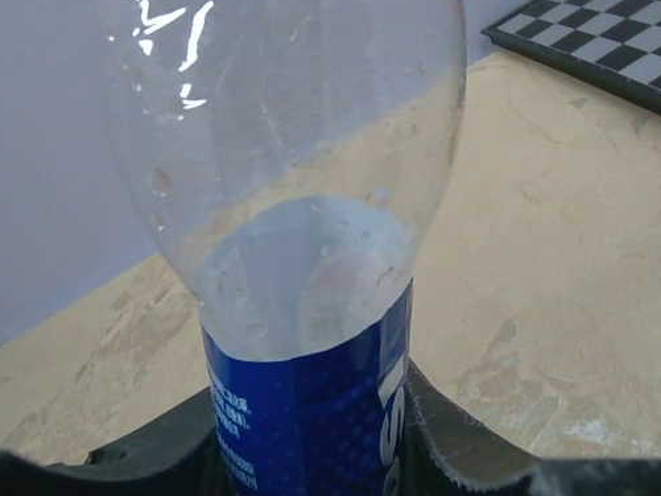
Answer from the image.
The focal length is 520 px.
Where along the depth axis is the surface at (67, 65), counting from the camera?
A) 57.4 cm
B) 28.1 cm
A) 57.4 cm
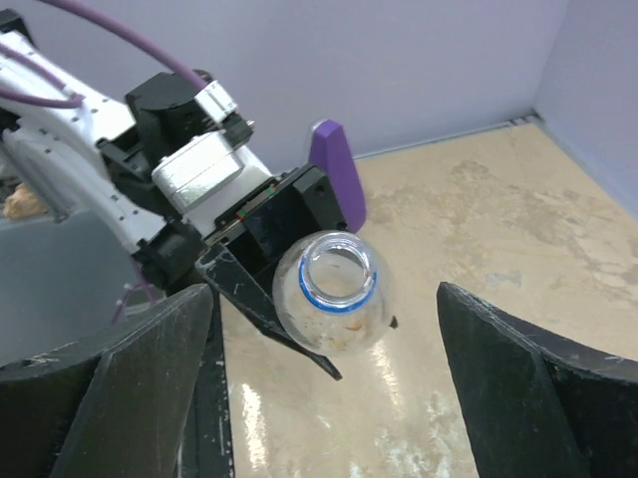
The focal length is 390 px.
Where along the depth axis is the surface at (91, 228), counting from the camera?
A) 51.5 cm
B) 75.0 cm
B) 75.0 cm
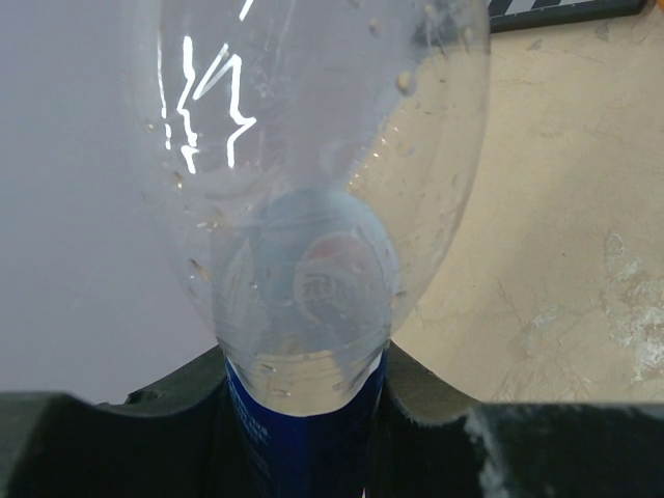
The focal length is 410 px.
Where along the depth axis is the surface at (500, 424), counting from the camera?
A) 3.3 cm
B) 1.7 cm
A) 3.3 cm
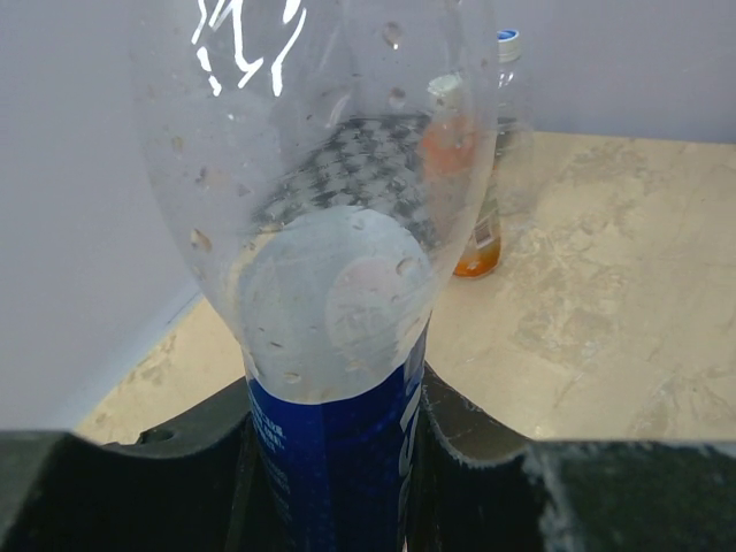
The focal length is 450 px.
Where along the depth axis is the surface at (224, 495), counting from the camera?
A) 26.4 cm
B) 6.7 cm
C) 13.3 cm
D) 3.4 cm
B) 6.7 cm
